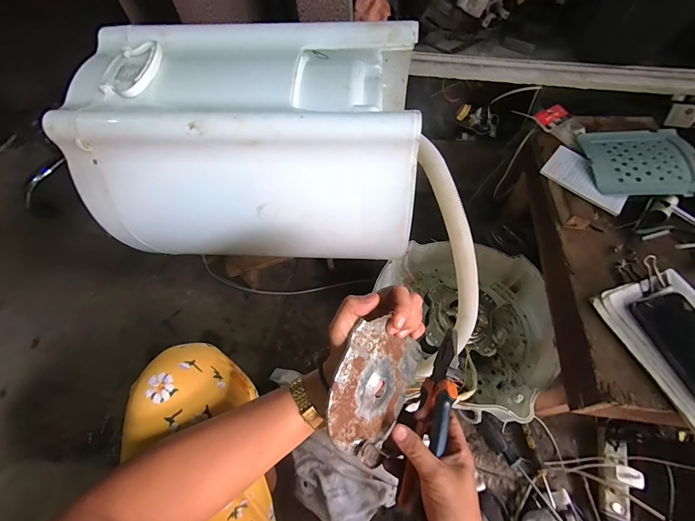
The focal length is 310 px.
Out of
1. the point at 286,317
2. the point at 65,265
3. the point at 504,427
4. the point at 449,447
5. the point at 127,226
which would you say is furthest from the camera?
the point at 65,265

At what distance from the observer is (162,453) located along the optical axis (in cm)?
27.9

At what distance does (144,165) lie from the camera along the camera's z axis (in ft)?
1.712

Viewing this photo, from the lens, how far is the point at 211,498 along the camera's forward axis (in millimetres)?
271

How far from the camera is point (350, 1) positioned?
2.037 ft

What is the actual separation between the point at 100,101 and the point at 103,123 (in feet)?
0.173

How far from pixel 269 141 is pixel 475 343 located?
58.5 cm

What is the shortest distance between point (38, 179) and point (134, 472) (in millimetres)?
1217

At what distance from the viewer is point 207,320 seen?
0.881 m

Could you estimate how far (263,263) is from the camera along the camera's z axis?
785 millimetres

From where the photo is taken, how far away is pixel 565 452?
0.671 m

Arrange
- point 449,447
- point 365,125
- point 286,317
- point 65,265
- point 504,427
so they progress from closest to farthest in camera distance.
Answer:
point 449,447, point 365,125, point 504,427, point 286,317, point 65,265

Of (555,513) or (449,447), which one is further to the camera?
(555,513)

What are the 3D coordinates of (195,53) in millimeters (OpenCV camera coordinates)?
(-267, -365, 553)

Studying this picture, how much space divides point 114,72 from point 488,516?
1.048 metres

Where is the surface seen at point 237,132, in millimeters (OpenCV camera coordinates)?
(-165, -191, 470)

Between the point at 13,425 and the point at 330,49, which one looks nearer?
the point at 330,49

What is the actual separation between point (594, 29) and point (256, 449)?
0.874m

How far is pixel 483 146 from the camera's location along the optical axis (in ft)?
2.730

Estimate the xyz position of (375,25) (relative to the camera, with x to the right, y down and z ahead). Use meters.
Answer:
(0.047, -0.401, 0.536)

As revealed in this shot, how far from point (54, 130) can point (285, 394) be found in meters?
0.548

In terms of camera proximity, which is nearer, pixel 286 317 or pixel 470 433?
pixel 470 433

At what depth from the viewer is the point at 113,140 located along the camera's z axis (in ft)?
1.603
